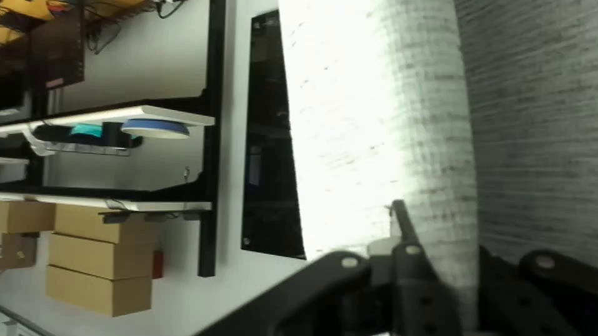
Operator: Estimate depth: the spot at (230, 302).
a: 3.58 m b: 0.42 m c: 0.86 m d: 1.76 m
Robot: d
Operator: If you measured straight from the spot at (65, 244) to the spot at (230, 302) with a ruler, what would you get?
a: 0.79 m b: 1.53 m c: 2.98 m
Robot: a
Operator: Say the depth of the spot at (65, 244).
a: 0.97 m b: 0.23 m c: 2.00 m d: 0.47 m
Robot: c
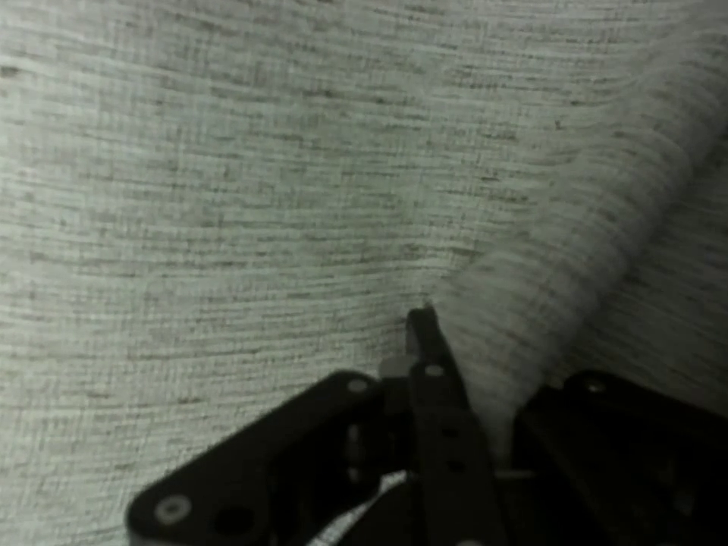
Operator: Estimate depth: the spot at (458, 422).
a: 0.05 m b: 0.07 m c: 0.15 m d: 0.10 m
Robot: d
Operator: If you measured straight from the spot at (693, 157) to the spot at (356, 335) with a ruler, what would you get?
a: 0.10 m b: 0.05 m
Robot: a
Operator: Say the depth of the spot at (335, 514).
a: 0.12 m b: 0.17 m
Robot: a
